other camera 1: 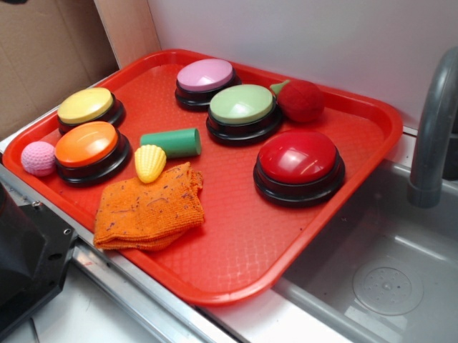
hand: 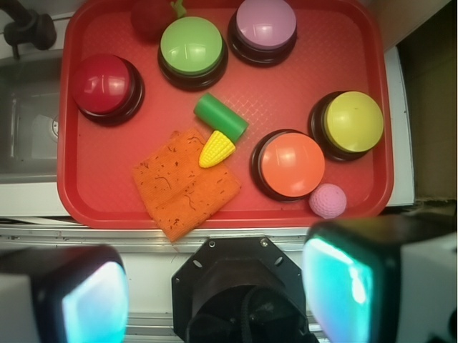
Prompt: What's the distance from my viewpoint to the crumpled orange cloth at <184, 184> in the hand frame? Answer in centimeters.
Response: 27.0 centimetres

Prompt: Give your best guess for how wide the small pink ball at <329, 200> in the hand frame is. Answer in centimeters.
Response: 4.0 centimetres

